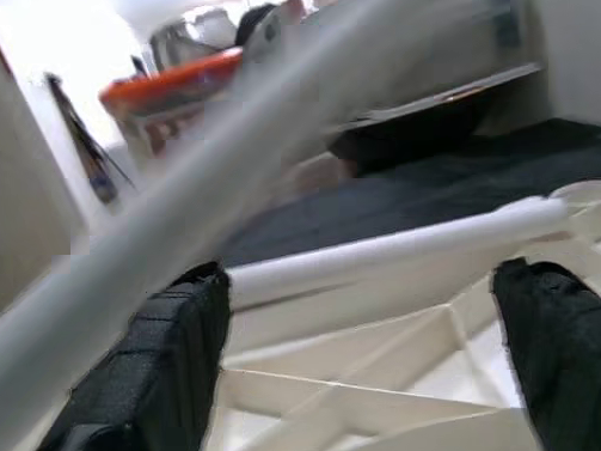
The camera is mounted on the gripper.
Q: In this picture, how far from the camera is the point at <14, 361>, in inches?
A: ~4.5 inches.
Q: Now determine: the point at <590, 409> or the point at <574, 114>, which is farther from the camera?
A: The point at <574, 114>.
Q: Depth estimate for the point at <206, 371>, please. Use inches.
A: ~3.4 inches.
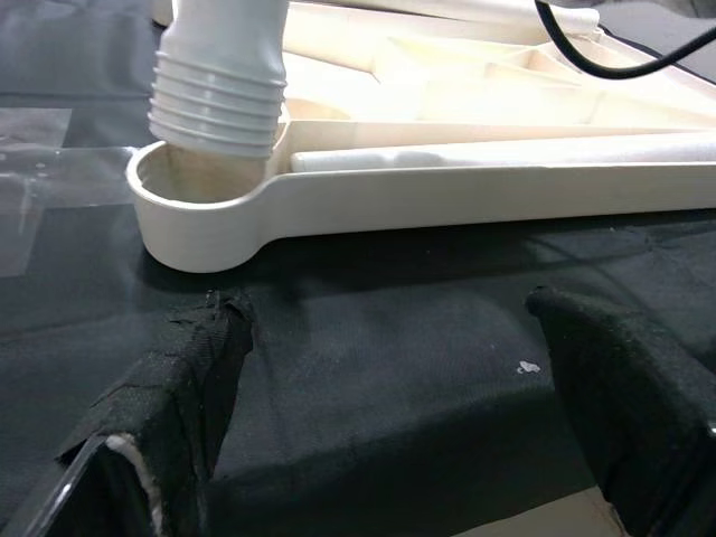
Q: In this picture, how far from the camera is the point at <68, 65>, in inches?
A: ~11.9 inches.
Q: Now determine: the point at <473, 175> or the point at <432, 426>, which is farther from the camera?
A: The point at <473, 175>.
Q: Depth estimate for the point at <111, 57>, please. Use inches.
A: ~12.7 inches.
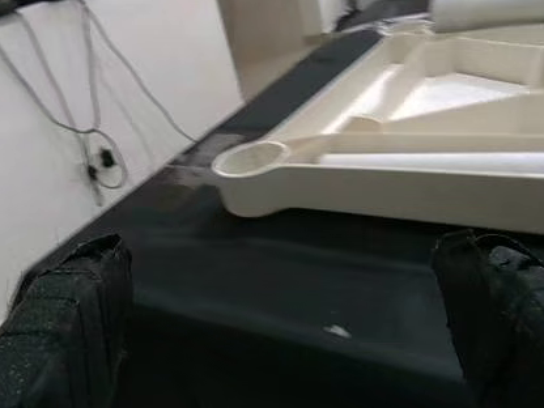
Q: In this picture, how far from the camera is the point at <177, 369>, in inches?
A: ~10.7 inches.
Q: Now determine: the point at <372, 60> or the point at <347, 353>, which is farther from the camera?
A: The point at <372, 60>.
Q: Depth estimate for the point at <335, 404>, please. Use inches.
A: ~8.8 inches.
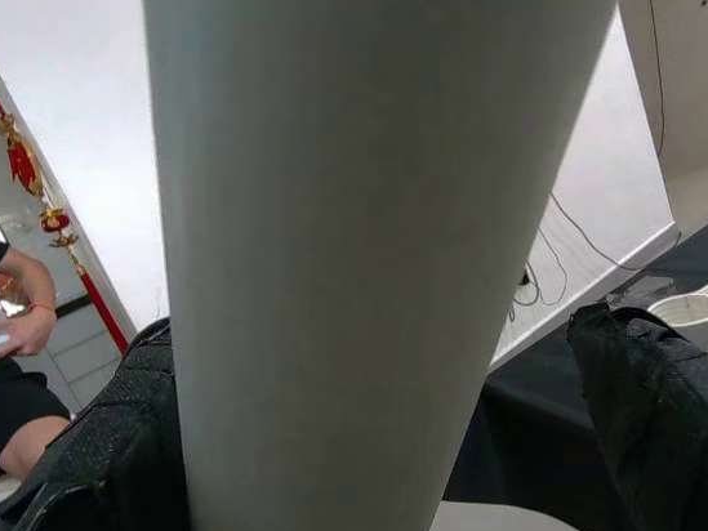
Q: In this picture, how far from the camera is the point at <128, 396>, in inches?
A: ~2.7 inches.
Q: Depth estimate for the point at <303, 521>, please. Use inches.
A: ~2.4 inches.
